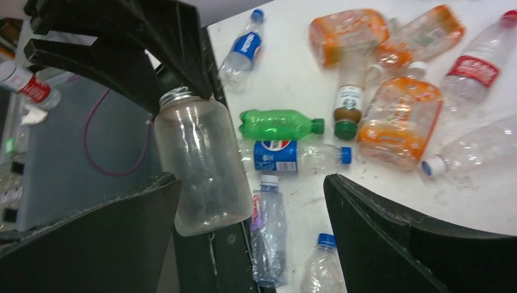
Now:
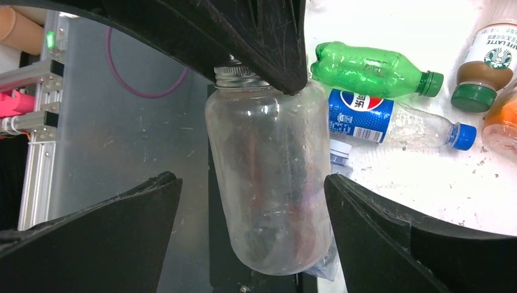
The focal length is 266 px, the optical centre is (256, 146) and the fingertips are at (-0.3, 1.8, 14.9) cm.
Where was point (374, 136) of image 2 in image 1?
[291, 166]
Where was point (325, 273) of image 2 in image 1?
[280, 281]
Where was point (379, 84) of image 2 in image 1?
[286, 131]
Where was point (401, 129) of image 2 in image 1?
[306, 157]
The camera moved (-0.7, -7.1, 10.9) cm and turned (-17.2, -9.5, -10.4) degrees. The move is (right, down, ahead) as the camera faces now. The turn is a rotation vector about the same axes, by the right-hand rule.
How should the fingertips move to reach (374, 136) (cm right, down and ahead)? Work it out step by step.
Same point in image 1: (291, 166)
Lens distortion: small
With the camera's turn undone = (291, 166) rotated by (17.2, 9.5, 10.4) degrees = (342, 95)
Shift in y = 95 − 136 = -41 px
Pixels from centre = 95 − 146 = -51 px
Depth = (focal length × move down − pixels from centre × move ahead) ÷ shift = (266 × (-7.1) − (-51) × 10.9) ÷ (-41) = (-1888.6 − (-555.9)) ÷ (-41) = -1332.7 ÷ (-41) = 32.5 cm
Right of the camera = (x − centre x) × depth ÷ focal length = (374 − 256) × 32.5 ÷ 266 = 14.4 cm
Down from the camera = (y − centre y) × depth ÷ focal length = (136 − 146) × 32.5 ÷ 266 = -1.2 cm
Offset = (right, down, depth) − fingertips = (14.4, -1.2, 32.5) − (-0.3, 1.8, 14.9) = (14.7, -3.0, 17.6) cm
Between the fingers? no
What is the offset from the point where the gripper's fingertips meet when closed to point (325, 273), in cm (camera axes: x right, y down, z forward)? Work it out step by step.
Same point in image 1: (280, 281)
Lens distortion: small
With the camera's turn undone = (280, 281) rotated by (17.2, 9.5, 10.4) degrees = (305, 199)
Shift in y = 199 − 273 = -74 px
Pixels from centre = 199 − 146 = 53 px
Depth = (focal length × move down − pixels from centre × move ahead) ÷ shift = (266 × (-7.1) − 53 × 10.9) ÷ (-74) = (-1888.6 − 577.7) ÷ (-74) = -2466.3 ÷ (-74) = 33.3 cm
Right of the camera ≈ 8.7 cm
Down from the camera ≈ 16.2 cm
Offset = (right, down, depth) − fingertips = (8.7, 16.2, 33.3) − (-0.3, 1.8, 14.9) = (9.0, 14.4, 18.4) cm
Between the fingers? no
